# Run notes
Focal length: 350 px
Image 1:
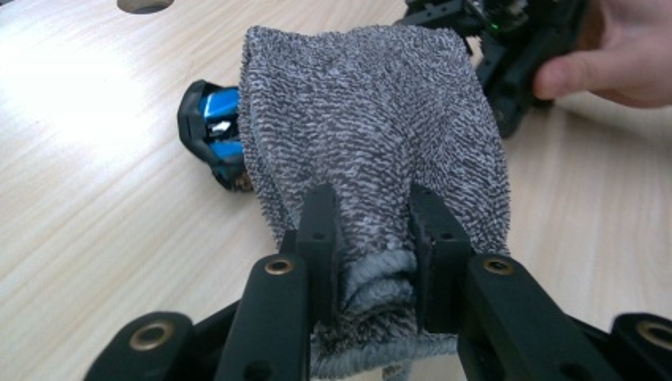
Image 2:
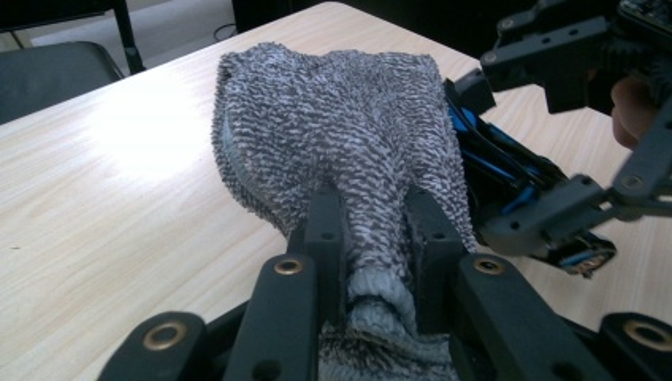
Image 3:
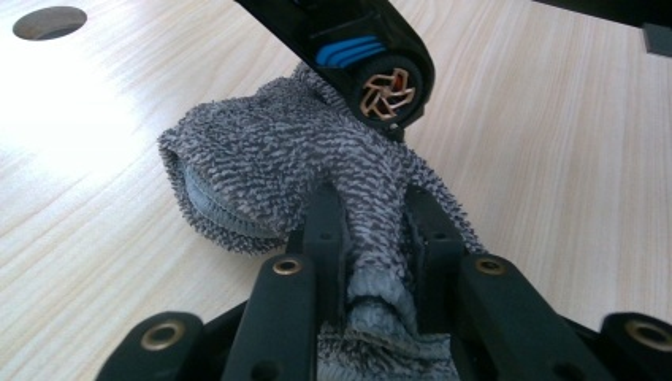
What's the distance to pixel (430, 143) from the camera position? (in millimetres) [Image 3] 207
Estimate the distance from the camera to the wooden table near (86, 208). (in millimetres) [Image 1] 194
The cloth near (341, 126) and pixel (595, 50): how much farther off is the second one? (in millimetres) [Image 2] 49
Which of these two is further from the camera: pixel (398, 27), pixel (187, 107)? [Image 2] pixel (398, 27)
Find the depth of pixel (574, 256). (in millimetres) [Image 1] 199
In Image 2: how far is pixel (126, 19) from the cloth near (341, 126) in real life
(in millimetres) 658
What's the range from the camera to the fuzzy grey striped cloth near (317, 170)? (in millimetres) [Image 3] 92
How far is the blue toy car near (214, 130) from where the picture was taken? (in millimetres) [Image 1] 196
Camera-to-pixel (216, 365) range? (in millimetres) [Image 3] 62
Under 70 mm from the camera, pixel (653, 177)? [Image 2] no
